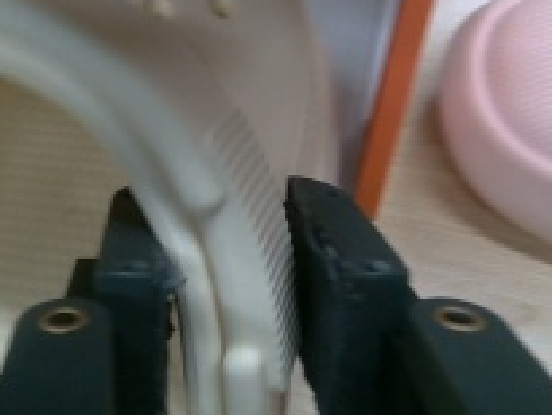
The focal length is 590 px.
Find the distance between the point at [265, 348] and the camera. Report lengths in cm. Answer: About 8.1 cm
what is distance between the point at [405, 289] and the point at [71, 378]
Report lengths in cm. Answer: About 4.2 cm
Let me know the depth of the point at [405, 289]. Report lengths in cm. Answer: About 7.8 cm
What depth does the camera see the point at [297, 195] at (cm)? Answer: About 10.0 cm
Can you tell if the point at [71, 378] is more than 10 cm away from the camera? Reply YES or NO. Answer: NO
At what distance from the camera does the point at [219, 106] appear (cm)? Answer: About 8.2 cm
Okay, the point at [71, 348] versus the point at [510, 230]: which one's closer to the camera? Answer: The point at [71, 348]
